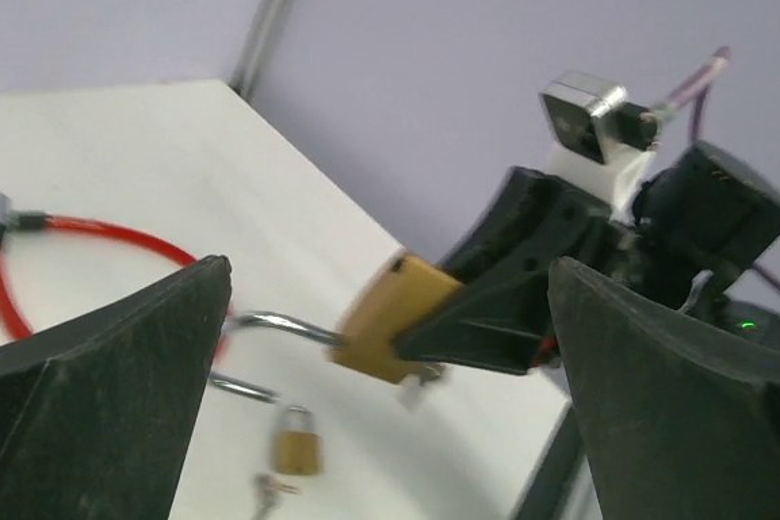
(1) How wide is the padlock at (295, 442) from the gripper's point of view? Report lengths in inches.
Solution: ~1.4 inches
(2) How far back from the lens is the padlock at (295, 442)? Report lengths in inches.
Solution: ~17.1 inches
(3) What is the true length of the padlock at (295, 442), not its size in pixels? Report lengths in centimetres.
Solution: ~6.0 centimetres
